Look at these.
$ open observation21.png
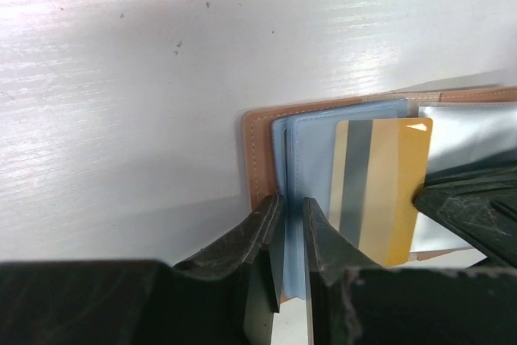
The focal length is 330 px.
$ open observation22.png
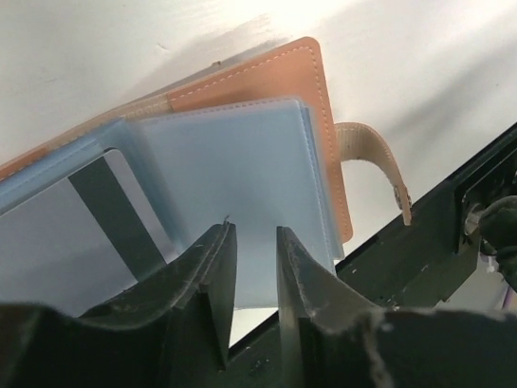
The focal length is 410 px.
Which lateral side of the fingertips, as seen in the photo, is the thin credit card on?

Left.

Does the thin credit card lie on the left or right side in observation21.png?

Right.

